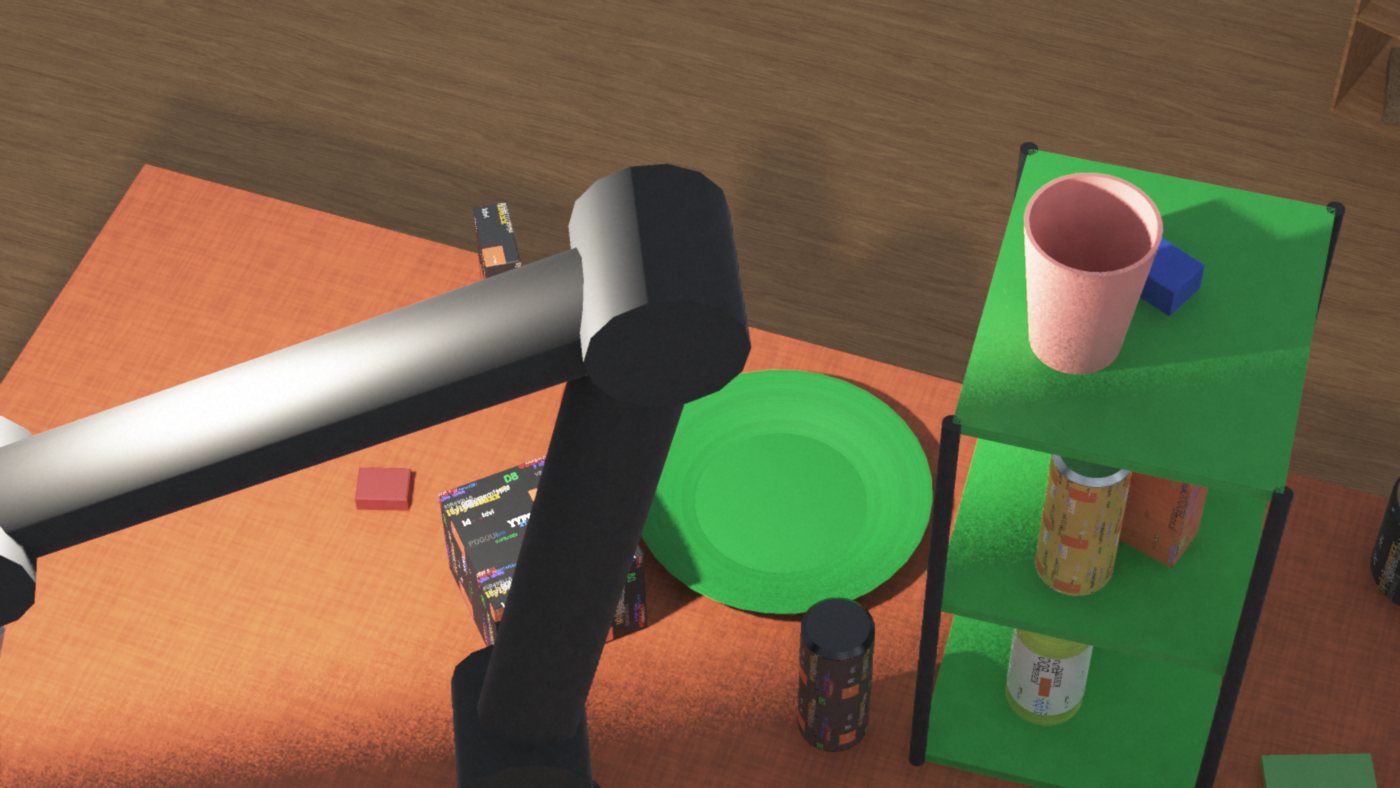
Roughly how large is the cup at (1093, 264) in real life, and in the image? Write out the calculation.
Real size ~ 12.5 cm
Endpoints: (1093, 173), (1093, 371)
Size in pixels = 371 - 173 = 198 px
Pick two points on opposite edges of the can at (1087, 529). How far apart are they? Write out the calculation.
Real size ~ 5.2 cm
Endpoints: (1041, 521), (1119, 536)
Size in pixels = sqrt((1119 - 1041)**2 + (536 - 521)**2) = 79 px
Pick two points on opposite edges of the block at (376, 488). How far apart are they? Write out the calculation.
Real size ~ 4.3 cm
Endpoints: (356, 488), (410, 489)
Size in pixels = sqrt((410 - 356)**2 + (489 - 488)**2) = 54 px
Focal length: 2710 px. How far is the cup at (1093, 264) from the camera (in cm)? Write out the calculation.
Distance = focal length * real size / size in pixels = 2710 * 12.5 / 198 = 171.1 cm
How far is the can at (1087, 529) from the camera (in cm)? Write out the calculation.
Distance = focal length * real size / size in pixels = 2710 * 5.2 / 79 = 178.4 cm
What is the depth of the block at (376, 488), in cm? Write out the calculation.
Distance = focal length * real size / size in pixels = 2710 * 4.3 / 54 = 215.8 cm
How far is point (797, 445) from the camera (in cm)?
217.6
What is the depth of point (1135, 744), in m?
1.996
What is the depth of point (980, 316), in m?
3.396
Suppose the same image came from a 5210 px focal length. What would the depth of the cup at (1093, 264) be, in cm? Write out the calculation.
Distance = focal length * real size / size in pixels = 5210 * 12.5 / 198 = 328.9 cm
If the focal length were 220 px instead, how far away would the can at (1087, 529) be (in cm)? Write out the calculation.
Distance = focal length * real size / size in pixels = 220 * 5.2 / 79 = 14.5 cm
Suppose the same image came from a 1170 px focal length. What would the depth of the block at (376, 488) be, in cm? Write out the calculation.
Distance = focal length * real size / size in pixels = 1170 * 4.3 / 54 = 93.2 cm
